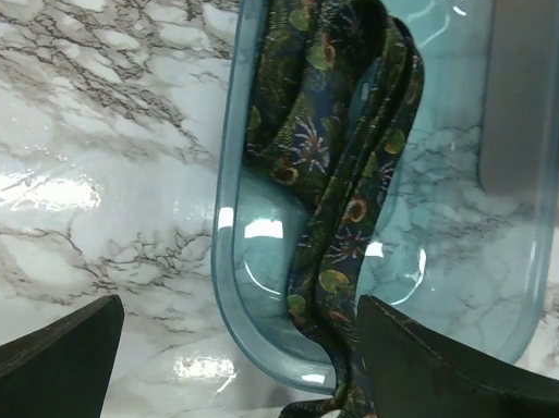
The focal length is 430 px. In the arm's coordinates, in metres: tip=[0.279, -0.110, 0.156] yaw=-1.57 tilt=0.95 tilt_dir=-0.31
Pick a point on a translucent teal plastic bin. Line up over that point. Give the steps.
Translucent teal plastic bin: pixel (459, 253)
Spot straight below the gripper: (158, 283)
Gap right in the picture ≈ 0.266 m
Gap up in the picture ≈ 0.021 m
Picture right, in the arm's axes = (cos(yaw), sin(yaw)) = (cos(-1.57), sin(-1.57)) = (0.001, -1.000)
Picture up, in the arm's axes = (-sin(yaw), cos(yaw)) = (1.000, 0.001)
Move = gap right × picture right + gap up × picture up = 0.266 × (0.001, -1.000) + 0.021 × (1.000, 0.001) = (0.021, -0.266) m
Goal = tip + move = (0.279, -0.110) + (0.021, -0.266) = (0.300, -0.376) m
Length of the move = √(0.021² + (-0.266)²) = 0.267 m
Already lined up (within 0.02 m)? 0.267 ≥ 0.02, so no
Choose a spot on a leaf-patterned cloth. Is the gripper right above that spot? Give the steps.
Leaf-patterned cloth: pixel (337, 88)
Spot straight below the gripper: (158, 283)
Gap right in the picture ≈ 0.106 m
Gap up in the picture ≈ 0.127 m
Picture right, in the arm's axes = (cos(yaw), sin(yaw)) = (cos(-1.57), sin(-1.57)) = (0.001, -1.000)
Picture up, in the arm's axes = (-sin(yaw), cos(yaw)) = (1.000, 0.001)
Move = gap right × picture right + gap up × picture up = 0.106 × (0.001, -1.000) + 0.127 × (1.000, 0.001) = (0.127, -0.106) m
Goal = tip + move = (0.279, -0.110) + (0.127, -0.106) = (0.406, -0.216) m
Length of the move = √(0.127² + (-0.106)²) = 0.165 m
Lined up (within 0.02 m)? 0.165 ≥ 0.02, so no
